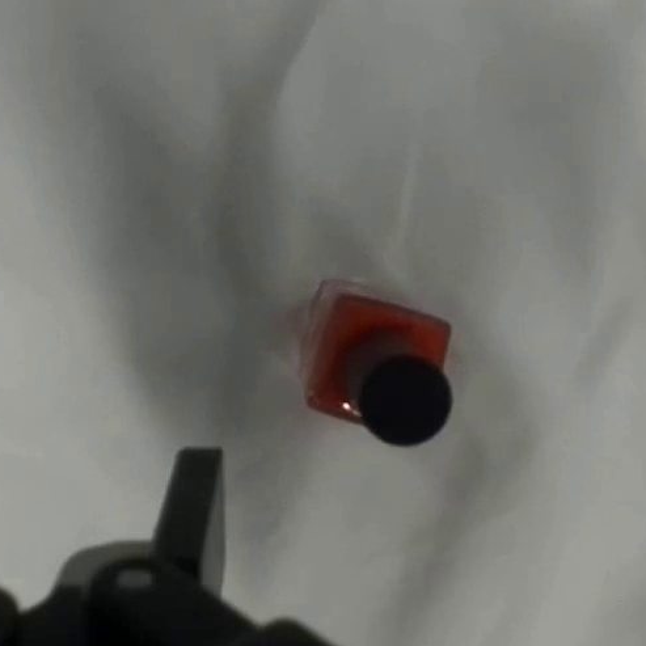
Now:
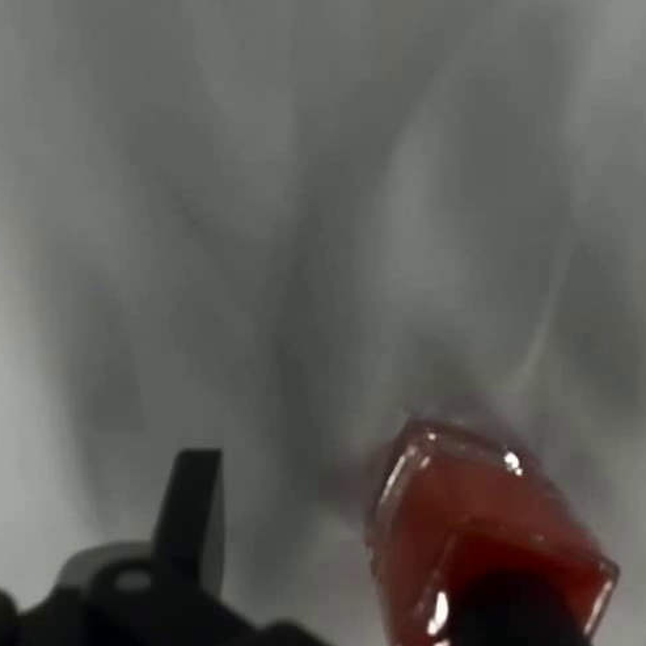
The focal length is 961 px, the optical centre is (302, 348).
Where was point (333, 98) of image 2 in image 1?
[241, 56]
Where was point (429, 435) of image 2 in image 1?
[332, 284]
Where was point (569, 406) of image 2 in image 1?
[431, 259]
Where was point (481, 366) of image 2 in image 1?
[365, 234]
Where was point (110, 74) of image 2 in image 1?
[91, 52]
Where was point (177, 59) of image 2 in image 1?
[134, 38]
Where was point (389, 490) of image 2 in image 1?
[307, 322]
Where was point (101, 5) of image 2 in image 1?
[81, 7]
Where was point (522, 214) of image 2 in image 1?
[379, 124]
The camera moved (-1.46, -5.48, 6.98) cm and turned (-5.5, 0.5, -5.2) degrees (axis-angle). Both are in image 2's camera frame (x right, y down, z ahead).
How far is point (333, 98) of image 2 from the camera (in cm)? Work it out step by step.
Same point in image 1: (241, 56)
Lens distortion: small
With the camera's turn undone = (241, 56) rotated by (5.5, -0.5, 5.2) degrees = (262, -53)
Shift in y = -53 - 98 = -151 px
Pixels from centre = -53 - 348 = -401 px
Depth = (focal length * move down - pixels from centre * move ahead) / shift = (961 * (-5.48) - (-401) * 6.98) / (-151) = (-5266.28 - (-2798.98)) / (-151) = -2467.3 / (-151) = 16.3 cm
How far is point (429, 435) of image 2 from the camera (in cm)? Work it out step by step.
Same point in image 1: (332, 284)
Lens distortion: small
With the camera's turn undone = (332, 284) rotated by (5.5, -0.5, 5.2) degrees = (334, 193)
Shift in y = 193 - 435 = -242 px
Pixels from centre = 193 - 348 = -155 px
Depth = (focal length * move down - pixels from centre * move ahead) / shift = (961 * (-5.48) - (-155) * 6.98) / (-242) = (-5266.28 - (-1081.9)) / (-242) = -4184.38 / (-242) = 17.3 cm
